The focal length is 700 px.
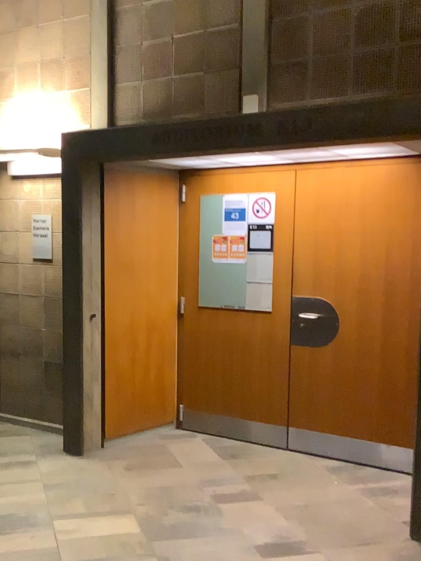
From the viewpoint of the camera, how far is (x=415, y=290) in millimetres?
4574

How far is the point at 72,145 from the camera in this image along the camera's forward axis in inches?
190

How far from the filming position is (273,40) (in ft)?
14.1

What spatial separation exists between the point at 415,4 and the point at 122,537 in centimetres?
319

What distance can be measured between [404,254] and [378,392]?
95cm

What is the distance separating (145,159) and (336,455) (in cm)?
240

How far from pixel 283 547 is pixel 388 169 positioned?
254cm

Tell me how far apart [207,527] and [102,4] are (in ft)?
11.7

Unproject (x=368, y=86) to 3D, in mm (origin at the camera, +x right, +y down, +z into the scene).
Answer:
(879, -1078, 4009)

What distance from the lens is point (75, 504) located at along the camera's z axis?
385 centimetres

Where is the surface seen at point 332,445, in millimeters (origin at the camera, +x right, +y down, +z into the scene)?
(858, 1159, 4918)

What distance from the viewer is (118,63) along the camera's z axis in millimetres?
4917

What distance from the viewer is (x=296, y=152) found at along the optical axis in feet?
13.2

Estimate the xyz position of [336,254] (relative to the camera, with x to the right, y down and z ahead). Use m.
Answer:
(0.86, -0.18, 4.88)

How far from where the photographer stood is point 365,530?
145 inches

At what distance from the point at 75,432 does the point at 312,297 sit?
6.35ft

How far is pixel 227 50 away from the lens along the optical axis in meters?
4.46

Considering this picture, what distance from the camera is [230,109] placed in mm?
4467
